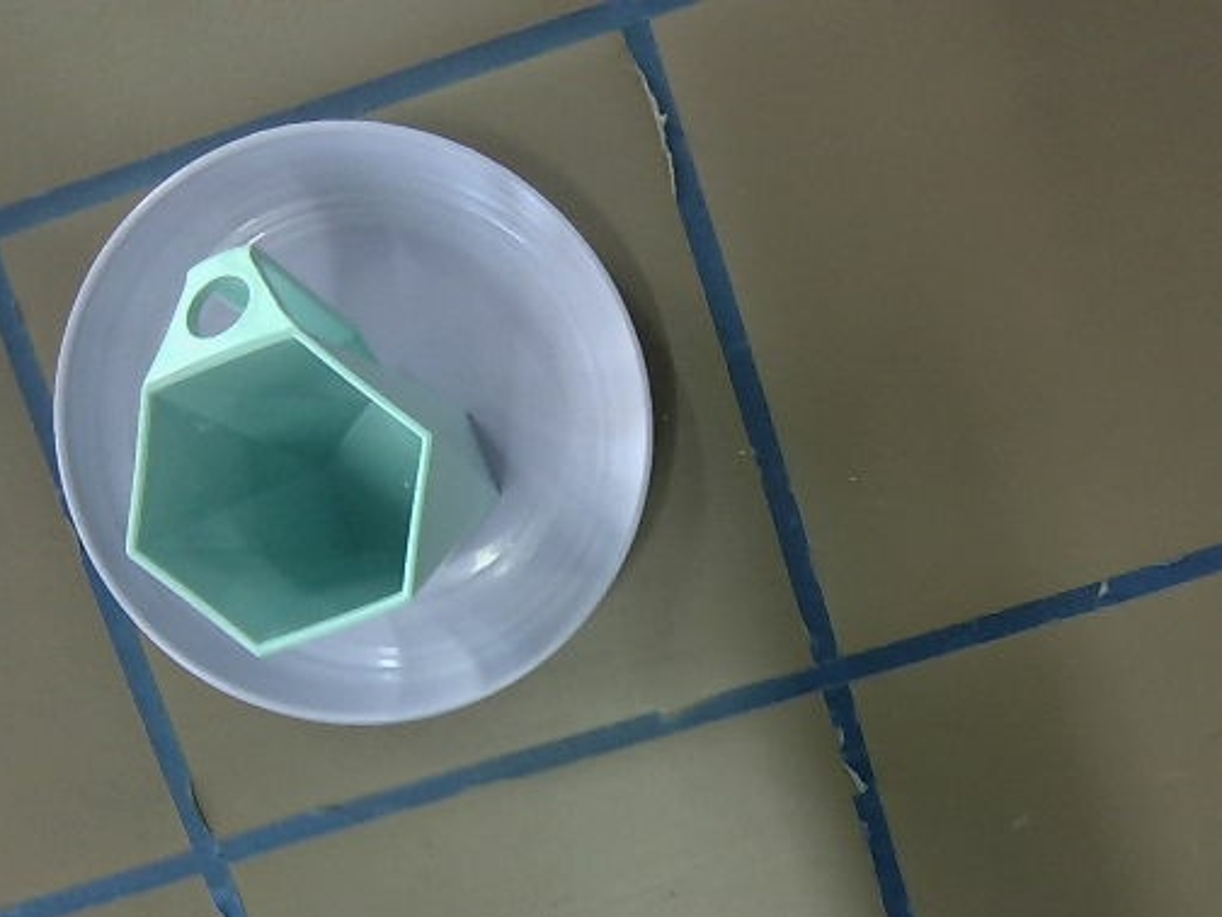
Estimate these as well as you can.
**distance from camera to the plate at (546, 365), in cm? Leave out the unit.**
39.4

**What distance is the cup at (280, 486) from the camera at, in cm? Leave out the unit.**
36.9

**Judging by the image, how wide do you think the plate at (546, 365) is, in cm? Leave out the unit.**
20.1

